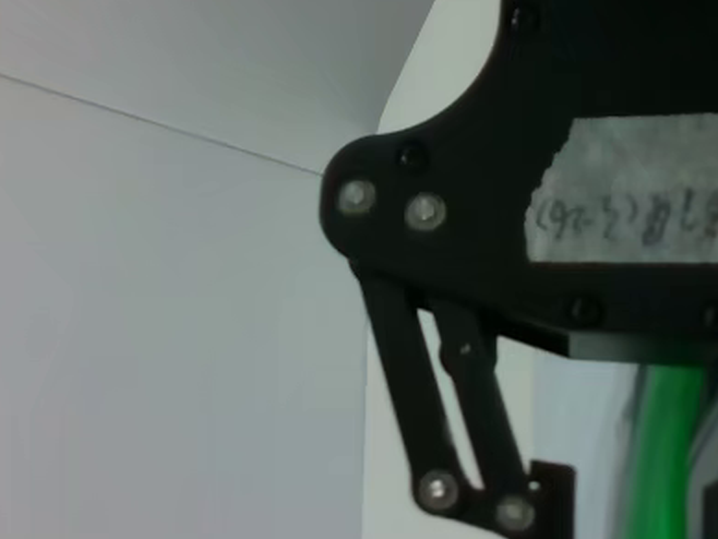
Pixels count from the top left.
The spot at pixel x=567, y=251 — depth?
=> ~5.6 inches
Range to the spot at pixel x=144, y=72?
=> ~31.3 inches
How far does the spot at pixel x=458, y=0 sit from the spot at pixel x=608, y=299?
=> ~24.2 inches
